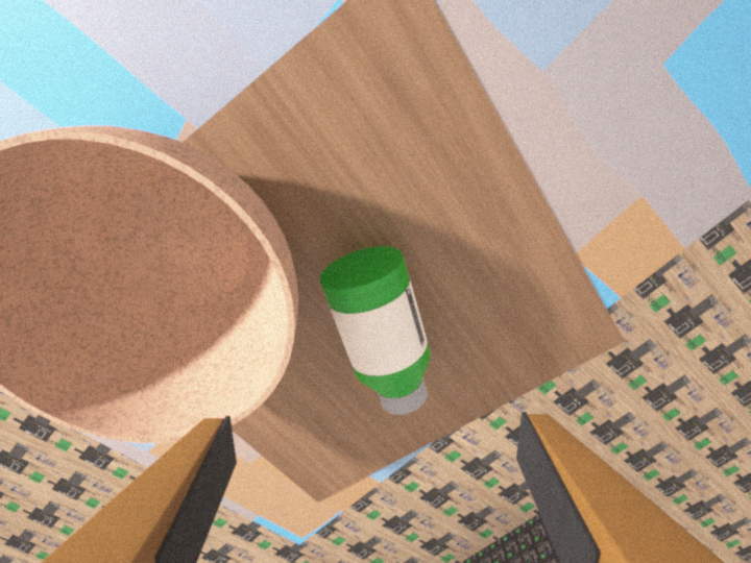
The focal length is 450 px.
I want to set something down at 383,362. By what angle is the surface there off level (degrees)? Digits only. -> 4
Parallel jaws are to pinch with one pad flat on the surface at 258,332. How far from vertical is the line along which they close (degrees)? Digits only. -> 59
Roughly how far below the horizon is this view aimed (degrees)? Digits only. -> 63
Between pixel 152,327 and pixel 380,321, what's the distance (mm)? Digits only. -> 140
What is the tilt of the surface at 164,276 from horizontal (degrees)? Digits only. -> 0
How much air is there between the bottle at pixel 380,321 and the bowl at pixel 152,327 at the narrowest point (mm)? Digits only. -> 15
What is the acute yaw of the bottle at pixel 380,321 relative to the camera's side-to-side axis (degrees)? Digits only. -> 74
